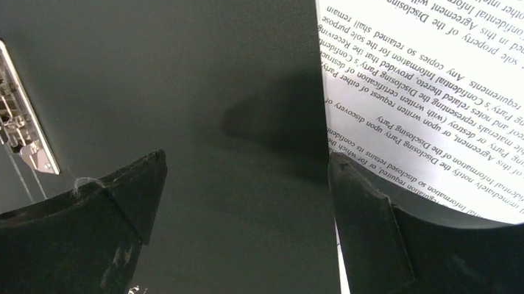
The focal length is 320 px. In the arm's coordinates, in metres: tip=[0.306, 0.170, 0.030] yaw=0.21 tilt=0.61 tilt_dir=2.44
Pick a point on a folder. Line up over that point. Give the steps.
Folder: pixel (192, 51)
Where the gripper would land: (257, 144)
Offset right in the picture ≈ -0.032 m
Offset up in the picture ≈ 0.045 m
Picture right, in the arm's axes = (cos(yaw), sin(yaw)) = (cos(0.21), sin(0.21)) = (0.978, 0.208)
Picture up, in the arm's axes = (-sin(yaw), cos(yaw)) = (-0.208, 0.978)
Move = offset right × picture right + offset up × picture up = -0.032 × (0.978, 0.208) + 0.045 × (-0.208, 0.978) = (-0.041, 0.037) m
Target = tip + move = (0.306, 0.170) + (-0.041, 0.037) = (0.265, 0.207) m
Length of the move = √((-0.041)² + 0.037²) = 0.055 m
Already lined up (within 0.02 m)? 0.055 ≥ 0.02, so no
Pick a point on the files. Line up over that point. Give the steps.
Files: pixel (449, 66)
Where the gripper would land: (257, 144)
Offset right in the picture ≈ 0.077 m
Offset up in the picture ≈ 0.047 m
Picture right, in the arm's axes = (cos(yaw), sin(yaw)) = (cos(0.21), sin(0.21)) = (0.978, 0.208)
Picture up, in the arm's axes = (-sin(yaw), cos(yaw)) = (-0.208, 0.978)
Move = offset right × picture right + offset up × picture up = 0.077 × (0.978, 0.208) + 0.047 × (-0.208, 0.978) = (0.066, 0.062) m
Target = tip + move = (0.306, 0.170) + (0.066, 0.062) = (0.372, 0.232) m
Length of the move = √(0.066² + 0.062²) = 0.091 m
Already lined up (within 0.02 m)? 0.091 ≥ 0.02, so no
